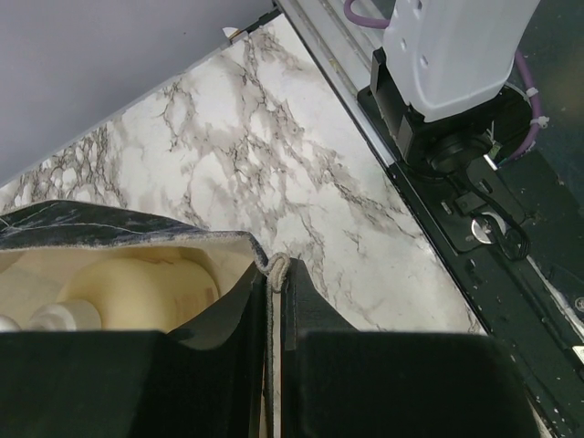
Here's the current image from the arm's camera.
Q1. Give me the range from the camera to the spot at <76, 59>.
Options: 421 mm | 227 mm
A1. 421 mm

Q2. Estimate depth: the spot at <555, 170>.
Options: 196 mm | 117 mm | 329 mm
A2. 329 mm

Q3. Which would the camera see as farther away: the spot at <58, 356> or the spot at <181, 95>?
Options: the spot at <58, 356> | the spot at <181, 95>
A3. the spot at <181, 95>

